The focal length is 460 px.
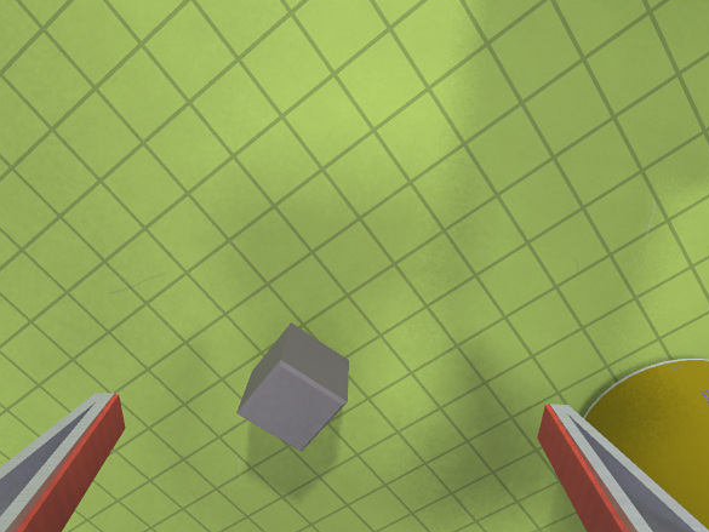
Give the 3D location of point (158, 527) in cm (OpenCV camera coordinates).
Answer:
(-8.2, 10.9, 19.0)

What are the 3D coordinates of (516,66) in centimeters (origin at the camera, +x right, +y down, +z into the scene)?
(4.4, -5.4, 12.3)

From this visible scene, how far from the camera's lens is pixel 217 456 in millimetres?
175

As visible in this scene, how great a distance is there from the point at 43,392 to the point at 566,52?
0.203 metres

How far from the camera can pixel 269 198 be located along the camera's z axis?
13.8 cm

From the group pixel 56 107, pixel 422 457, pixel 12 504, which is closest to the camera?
pixel 12 504

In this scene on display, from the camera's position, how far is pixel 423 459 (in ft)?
0.573

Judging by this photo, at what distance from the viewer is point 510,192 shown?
0.447 feet

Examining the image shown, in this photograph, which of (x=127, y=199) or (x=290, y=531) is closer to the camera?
(x=127, y=199)

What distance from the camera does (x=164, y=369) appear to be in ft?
0.527

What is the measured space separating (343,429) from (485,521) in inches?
2.88

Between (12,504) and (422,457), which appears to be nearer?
(12,504)

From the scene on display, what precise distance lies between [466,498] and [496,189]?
0.123 m

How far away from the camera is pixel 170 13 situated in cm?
11.9

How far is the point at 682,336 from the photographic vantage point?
0.154m

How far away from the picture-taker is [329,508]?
18.5 centimetres

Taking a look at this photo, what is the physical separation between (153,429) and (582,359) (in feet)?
0.514
